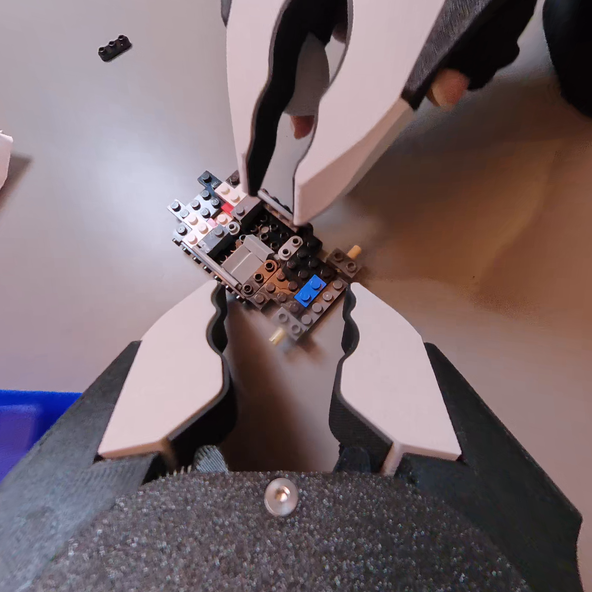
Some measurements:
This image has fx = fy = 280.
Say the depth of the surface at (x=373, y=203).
16.2 cm
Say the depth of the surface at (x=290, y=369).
13.7 cm
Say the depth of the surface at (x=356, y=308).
10.7 cm
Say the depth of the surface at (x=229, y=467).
12.4 cm
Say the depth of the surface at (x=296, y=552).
4.1 cm
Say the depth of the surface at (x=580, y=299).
14.4 cm
